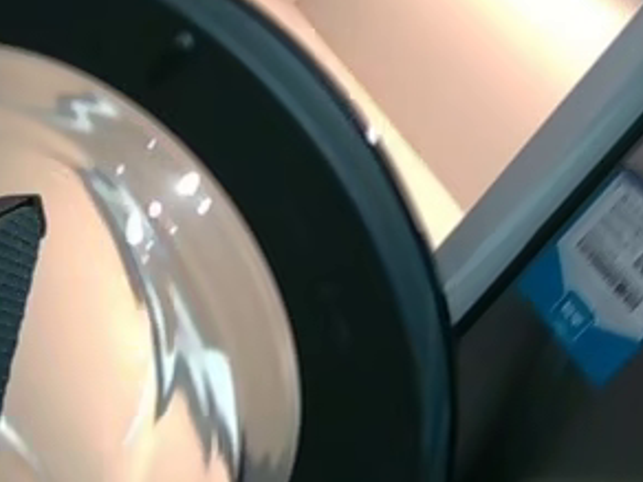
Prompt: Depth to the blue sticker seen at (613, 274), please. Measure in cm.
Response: 37.5 centimetres

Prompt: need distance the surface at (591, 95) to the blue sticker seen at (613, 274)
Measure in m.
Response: 0.078 metres

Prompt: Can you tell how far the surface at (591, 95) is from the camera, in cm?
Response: 37.3 centimetres

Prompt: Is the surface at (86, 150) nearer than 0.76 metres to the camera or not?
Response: yes

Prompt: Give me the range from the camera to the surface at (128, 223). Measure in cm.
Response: 35.0 centimetres

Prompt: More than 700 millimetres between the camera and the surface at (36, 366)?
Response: no

